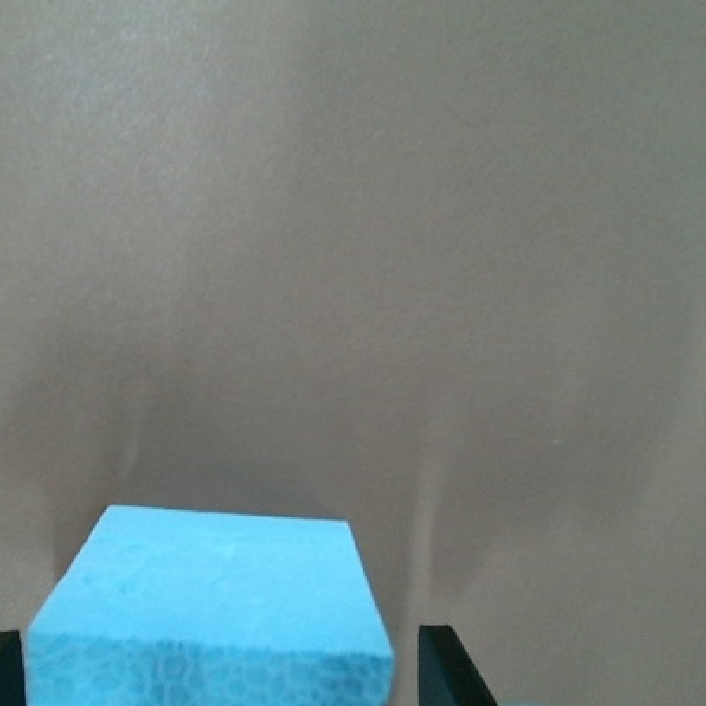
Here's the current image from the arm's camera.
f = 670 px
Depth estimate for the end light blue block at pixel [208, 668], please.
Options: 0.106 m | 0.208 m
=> 0.106 m
